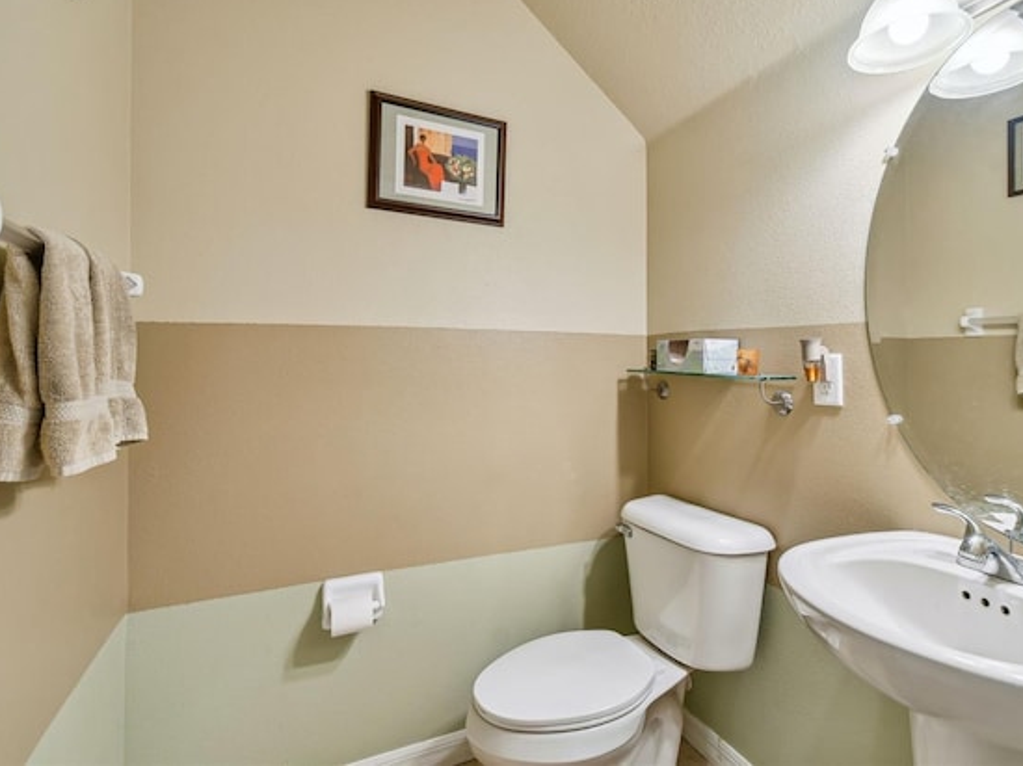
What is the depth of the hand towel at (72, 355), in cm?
73.8
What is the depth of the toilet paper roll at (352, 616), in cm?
142.2
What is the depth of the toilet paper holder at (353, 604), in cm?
147.0
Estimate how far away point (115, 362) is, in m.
0.927
